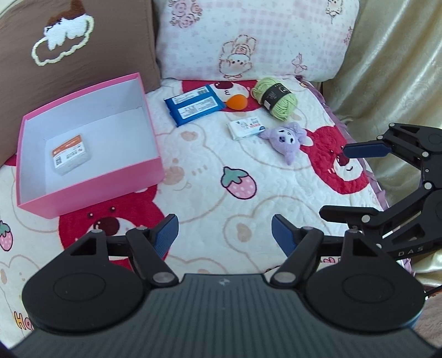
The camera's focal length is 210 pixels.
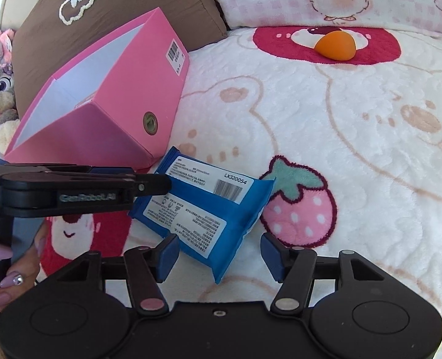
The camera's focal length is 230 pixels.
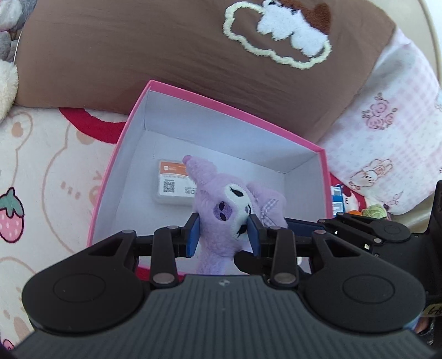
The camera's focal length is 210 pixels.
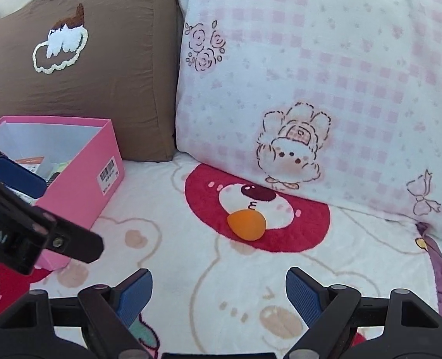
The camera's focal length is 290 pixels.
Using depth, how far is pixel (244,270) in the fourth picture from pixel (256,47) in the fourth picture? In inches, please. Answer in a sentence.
The distance is about 11.2 inches.
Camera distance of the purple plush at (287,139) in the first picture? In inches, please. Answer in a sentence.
It's roughly 17.5 inches from the lens.
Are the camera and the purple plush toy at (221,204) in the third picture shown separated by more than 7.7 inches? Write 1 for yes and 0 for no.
0
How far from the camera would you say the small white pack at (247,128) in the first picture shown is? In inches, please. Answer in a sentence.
It's 18.0 inches away.
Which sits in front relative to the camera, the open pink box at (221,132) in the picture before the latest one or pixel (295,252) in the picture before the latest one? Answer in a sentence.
Pixel (295,252) in the picture before the latest one is nearer the lens.
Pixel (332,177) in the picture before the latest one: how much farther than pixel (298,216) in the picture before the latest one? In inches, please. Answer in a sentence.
Pixel (332,177) in the picture before the latest one is 5.6 inches farther back.
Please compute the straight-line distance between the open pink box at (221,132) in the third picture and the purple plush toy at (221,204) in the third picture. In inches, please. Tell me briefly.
Straight line: 7.1 inches.
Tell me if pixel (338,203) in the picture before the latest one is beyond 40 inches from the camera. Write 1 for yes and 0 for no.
0
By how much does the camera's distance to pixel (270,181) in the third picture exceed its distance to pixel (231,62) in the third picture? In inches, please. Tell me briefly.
Something like 5.1 inches.
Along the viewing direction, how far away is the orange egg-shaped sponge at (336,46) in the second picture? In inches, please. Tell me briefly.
Around 8.4 inches.
